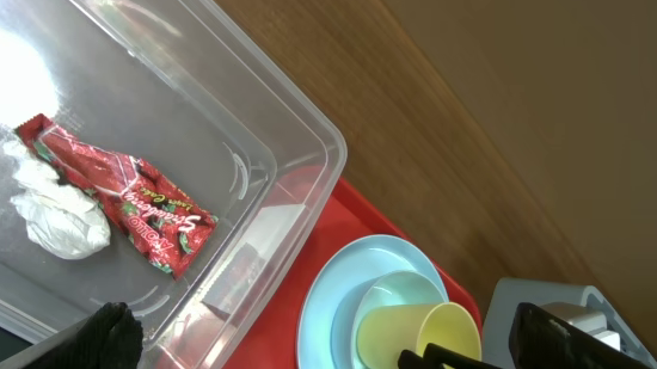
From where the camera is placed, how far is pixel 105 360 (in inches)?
3.20

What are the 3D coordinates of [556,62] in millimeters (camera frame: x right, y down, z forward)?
(253, -135, 429)

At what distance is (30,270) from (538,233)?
0.597m

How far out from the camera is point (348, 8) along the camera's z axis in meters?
0.436

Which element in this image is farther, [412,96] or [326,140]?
[412,96]

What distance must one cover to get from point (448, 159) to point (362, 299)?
0.787 ft

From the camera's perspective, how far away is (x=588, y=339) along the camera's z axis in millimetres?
72

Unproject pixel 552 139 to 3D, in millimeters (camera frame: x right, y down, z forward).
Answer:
(291, -59, 503)

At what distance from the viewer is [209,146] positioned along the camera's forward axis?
315 mm

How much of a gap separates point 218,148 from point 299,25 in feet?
0.536

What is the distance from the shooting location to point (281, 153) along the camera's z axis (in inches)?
12.88

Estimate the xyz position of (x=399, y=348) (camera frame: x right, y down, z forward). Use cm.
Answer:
(5.2, 12.0, 28.2)

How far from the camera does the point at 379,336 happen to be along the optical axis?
1.004 feet

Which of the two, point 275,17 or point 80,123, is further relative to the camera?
point 275,17

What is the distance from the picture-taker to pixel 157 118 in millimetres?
295

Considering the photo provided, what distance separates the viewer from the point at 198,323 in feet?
0.801

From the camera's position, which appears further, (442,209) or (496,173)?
(496,173)

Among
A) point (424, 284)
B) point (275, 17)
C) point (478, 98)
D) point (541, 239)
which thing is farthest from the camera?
point (541, 239)

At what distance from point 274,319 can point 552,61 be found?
0.400m

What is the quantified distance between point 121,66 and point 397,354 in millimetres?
296

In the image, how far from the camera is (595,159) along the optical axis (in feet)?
1.627

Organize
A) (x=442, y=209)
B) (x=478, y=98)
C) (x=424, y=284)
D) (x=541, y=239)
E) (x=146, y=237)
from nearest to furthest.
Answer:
(x=146, y=237) → (x=424, y=284) → (x=442, y=209) → (x=478, y=98) → (x=541, y=239)

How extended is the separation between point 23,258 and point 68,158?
2.65 inches
